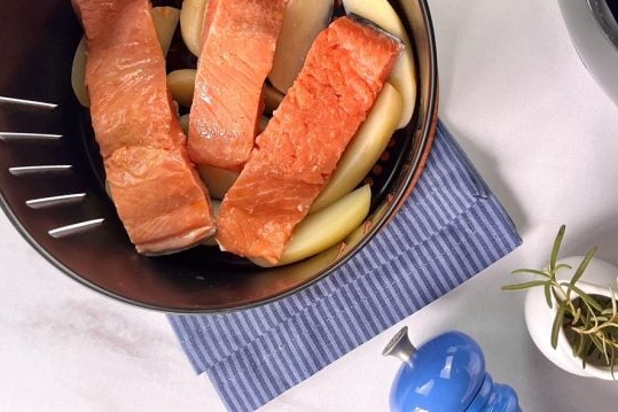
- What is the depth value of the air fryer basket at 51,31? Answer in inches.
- Depth: 24.1 inches.
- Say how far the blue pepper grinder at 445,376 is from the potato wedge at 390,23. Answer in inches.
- roughly 6.8 inches
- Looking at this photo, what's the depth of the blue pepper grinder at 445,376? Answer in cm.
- Roughly 57.0 centimeters from the viewpoint.
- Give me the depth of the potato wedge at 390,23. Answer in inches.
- The camera is 23.2 inches from the potato wedge at 390,23.
